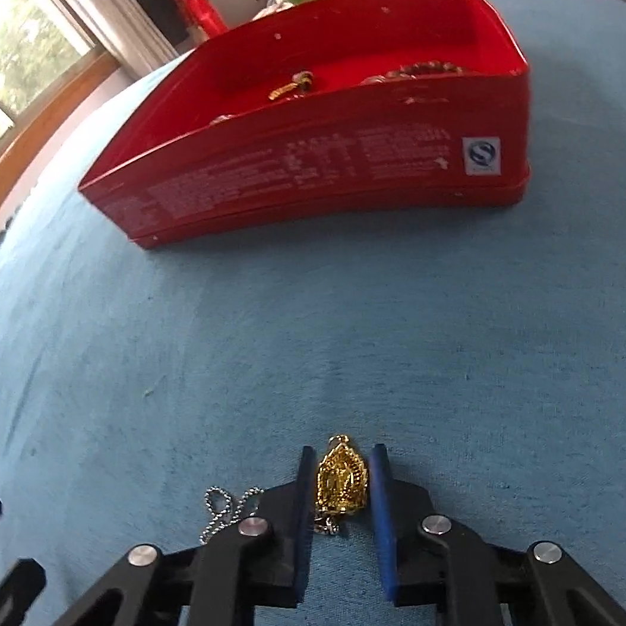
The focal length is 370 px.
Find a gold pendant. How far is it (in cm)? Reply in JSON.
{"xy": [341, 474], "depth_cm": 12.5}
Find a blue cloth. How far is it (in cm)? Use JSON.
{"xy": [591, 367], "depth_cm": 11.3}
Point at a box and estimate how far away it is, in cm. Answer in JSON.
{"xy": [209, 155], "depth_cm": 14.0}
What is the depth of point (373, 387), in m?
0.137
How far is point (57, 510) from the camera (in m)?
0.171
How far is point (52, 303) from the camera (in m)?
0.248
